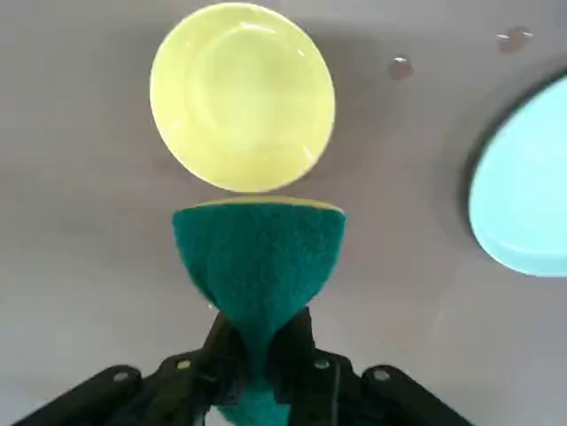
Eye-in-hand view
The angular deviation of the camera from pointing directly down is 31°.
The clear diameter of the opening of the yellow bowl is 4.4 inches.
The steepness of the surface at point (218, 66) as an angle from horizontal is 6°.
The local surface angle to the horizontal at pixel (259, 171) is 71°.
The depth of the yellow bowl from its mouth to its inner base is 1.6 inches.
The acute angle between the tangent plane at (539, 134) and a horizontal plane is 3°.
